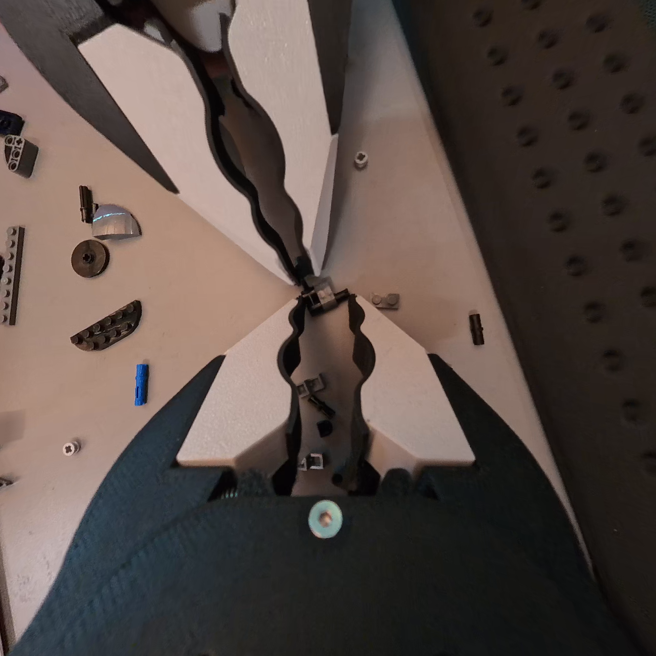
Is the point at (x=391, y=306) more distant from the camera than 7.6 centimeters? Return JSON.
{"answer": true}

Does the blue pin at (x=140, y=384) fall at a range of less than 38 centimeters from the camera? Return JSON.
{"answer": true}

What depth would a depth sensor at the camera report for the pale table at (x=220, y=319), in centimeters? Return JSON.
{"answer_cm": 16.2}

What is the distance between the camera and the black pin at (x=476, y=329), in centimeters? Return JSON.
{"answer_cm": 14.1}

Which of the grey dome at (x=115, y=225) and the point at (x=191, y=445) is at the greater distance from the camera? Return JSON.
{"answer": "grey dome at (x=115, y=225)"}

